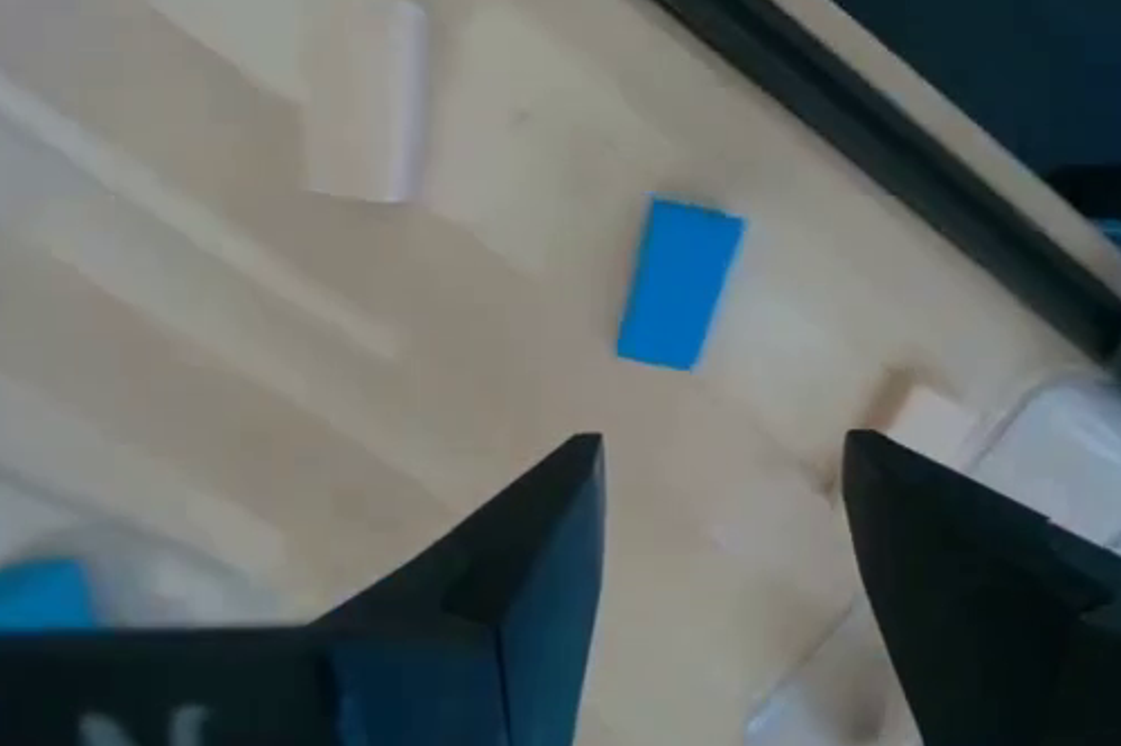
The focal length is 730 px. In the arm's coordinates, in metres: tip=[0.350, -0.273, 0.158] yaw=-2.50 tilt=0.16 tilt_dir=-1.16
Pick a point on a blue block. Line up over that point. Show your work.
Blue block: pixel (677, 281)
Going straight down, the gripper lands at: (664, 309)
Gap right in the picture ≈ 0.004 m
Gap up in the picture ≈ 0.011 m
Picture right, in the arm's axes = (cos(yaw), sin(yaw)) = (cos(-2.50), sin(-2.50)) = (-0.801, -0.598)
Picture up, in the arm's axes = (-sin(yaw), cos(yaw)) = (0.598, -0.801)
Move = gap right × picture right + gap up × picture up = 0.004 × (-0.801, -0.598) + 0.011 × (0.598, -0.801) = (0.003, -0.011) m
Target = tip + move = (0.350, -0.273) + (0.003, -0.011) = (0.353, -0.284) m
Distance to move = √(0.003² + (-0.011)²) = 0.011 m
Already lined up (within 0.02 m)? 0.011 < 0.02, so yes
